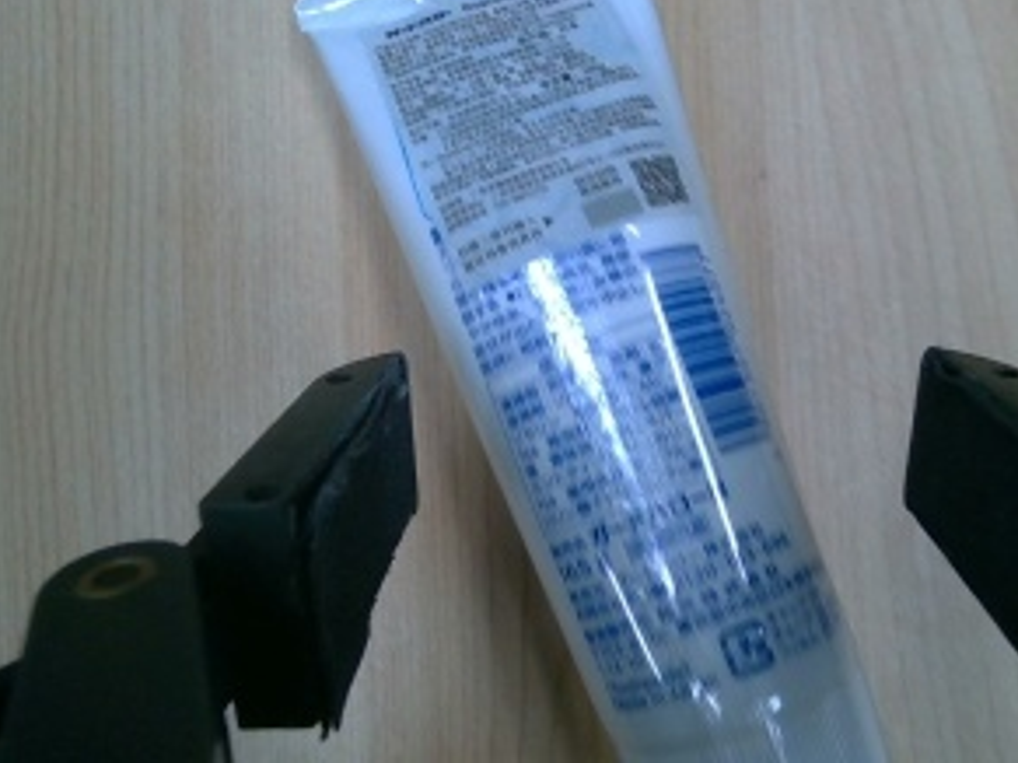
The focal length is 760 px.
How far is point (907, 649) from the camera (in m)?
0.141
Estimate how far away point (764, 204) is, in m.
0.143
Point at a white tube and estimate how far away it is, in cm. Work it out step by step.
Position in the image: (592, 358)
Opposite edges: (473, 414), (740, 331)
Size in pixels = sqrt((740 - 473)**2 + (414 - 331)**2) = 280 px
Real size ~ 4.1 cm
Depth = focal length * real size / size in pixels = 760 * 4.1 / 280 = 11.1 cm
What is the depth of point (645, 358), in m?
0.107
